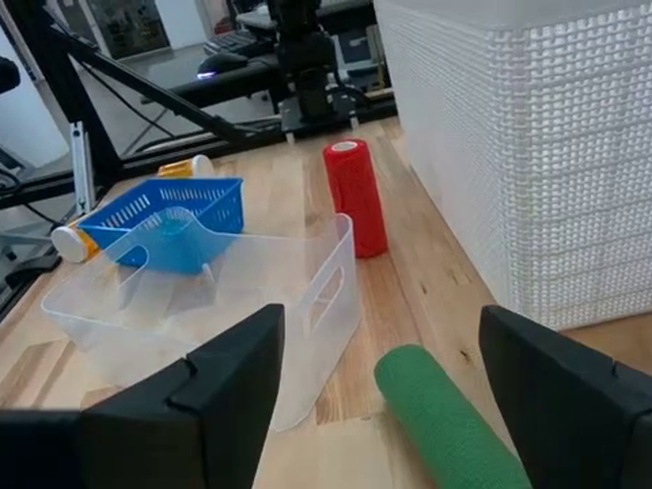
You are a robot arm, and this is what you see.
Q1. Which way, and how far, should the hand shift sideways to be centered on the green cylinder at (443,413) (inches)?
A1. 1.6 inches right or so.

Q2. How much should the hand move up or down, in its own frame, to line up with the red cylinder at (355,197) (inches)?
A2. It's 1.4 inches down in the gripper's frame.

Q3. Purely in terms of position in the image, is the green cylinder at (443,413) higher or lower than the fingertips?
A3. The green cylinder at (443,413) is lower in the image.

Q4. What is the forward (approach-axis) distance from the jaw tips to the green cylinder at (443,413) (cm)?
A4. 8.0 centimeters along the approach axis.

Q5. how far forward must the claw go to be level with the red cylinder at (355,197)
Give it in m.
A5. 0.264 meters in the pointing direction.

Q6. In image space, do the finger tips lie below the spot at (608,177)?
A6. Yes.

